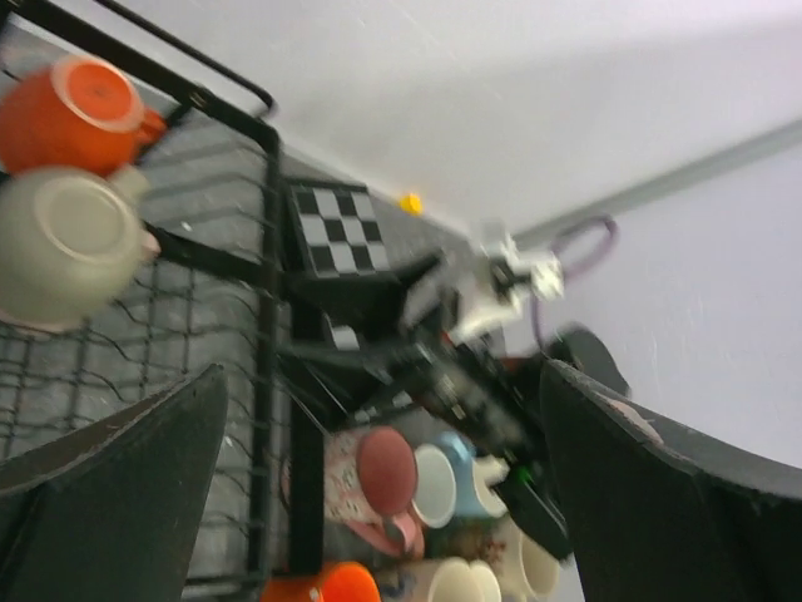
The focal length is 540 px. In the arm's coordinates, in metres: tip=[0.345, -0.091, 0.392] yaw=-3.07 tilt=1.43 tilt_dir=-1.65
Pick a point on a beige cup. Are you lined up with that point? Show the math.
Beige cup: at (60, 247)
Where the gripper would land if it went straight down: (7, 498)
Error right in the image ≈ -0.059 m (measured parallel to the ground, though from here the point appears right of the landing spot)
Error up in the image ≈ 0.071 m
Image right, in the arm's axes = (cos(yaw), sin(yaw)) = (cos(-3.07), sin(-3.07)) = (-0.997, -0.072)
Image up, in the arm's axes = (-sin(yaw), cos(yaw)) = (0.072, -0.997)
Move = error right × image right + error up × image up = -0.059 × (-0.997, -0.072) + 0.071 × (0.072, -0.997) = (0.064, -0.067) m
Goal = tip + move = (0.345, -0.091) + (0.064, -0.067) = (0.409, -0.158) m
Length of the move = √(0.064² + (-0.067)²) = 0.093 m
Lined up (within 0.02 m)? 0.093 ≥ 0.02, so no
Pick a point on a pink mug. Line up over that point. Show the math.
Pink mug: at (370, 463)
Where the gripper would land if it went straight down: (7, 498)
Error right in the image ≈ 0.265 m
Error up in the image ≈ 0.048 m
Image right, in the arm's axes = (cos(yaw), sin(yaw)) = (cos(-3.07), sin(-3.07)) = (-0.997, -0.072)
Image up, in the arm's axes = (-sin(yaw), cos(yaw)) = (0.072, -0.997)
Move = error right × image right + error up × image up = 0.265 × (-0.997, -0.072) + 0.048 × (0.072, -0.997) = (-0.261, -0.067) m
Goal = tip + move = (0.345, -0.091) + (-0.261, -0.067) = (0.084, -0.158) m
Length of the move = √((-0.261)² + (-0.067)²) = 0.269 m
Lined up before the move (within 0.02 m)? 0.269 ≥ 0.02, so no
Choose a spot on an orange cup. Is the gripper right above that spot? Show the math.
Orange cup: at (75, 119)
Where the gripper would land if it went straight down: (7, 498)
Error right in the image ≈ -0.069 m (measured parallel to the ground, though from here the point appears right of the landing spot)
Error up in the image ≈ 0.135 m
Image right, in the arm's axes = (cos(yaw), sin(yaw)) = (cos(-3.07), sin(-3.07)) = (-0.997, -0.072)
Image up, in the arm's axes = (-sin(yaw), cos(yaw)) = (0.072, -0.997)
Move = error right × image right + error up × image up = -0.069 × (-0.997, -0.072) + 0.135 × (0.072, -0.997) = (0.079, -0.130) m
Goal = tip + move = (0.345, -0.091) + (0.079, -0.130) = (0.424, -0.221) m
Length of the move = √(0.079² + (-0.130)²) = 0.152 m
Lined up (within 0.02 m)? 0.152 ≥ 0.02, so no
